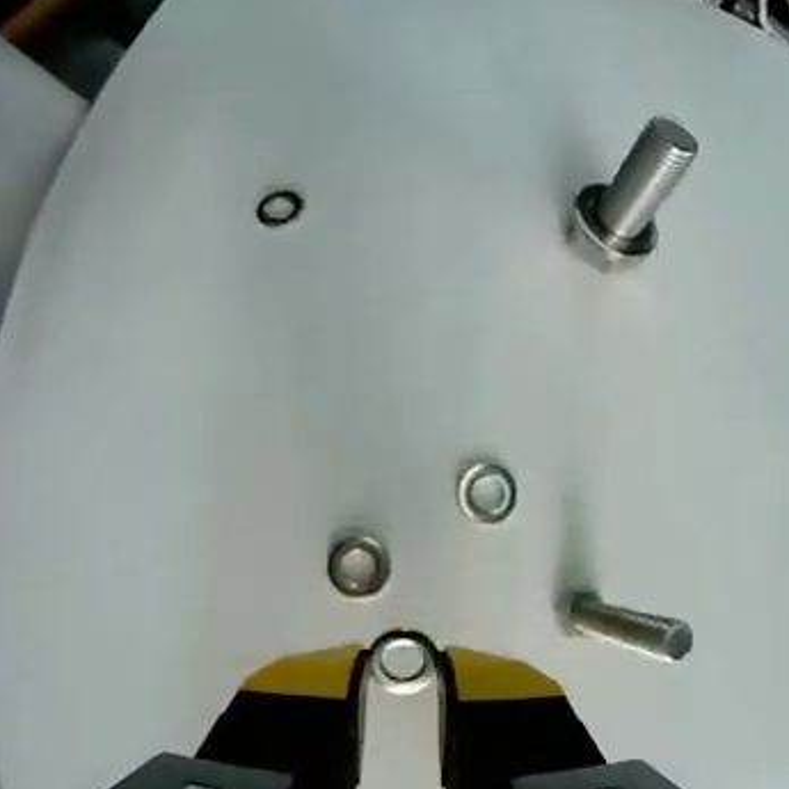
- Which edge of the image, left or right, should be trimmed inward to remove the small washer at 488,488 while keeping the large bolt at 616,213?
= left
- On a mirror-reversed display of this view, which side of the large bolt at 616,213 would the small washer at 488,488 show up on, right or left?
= right
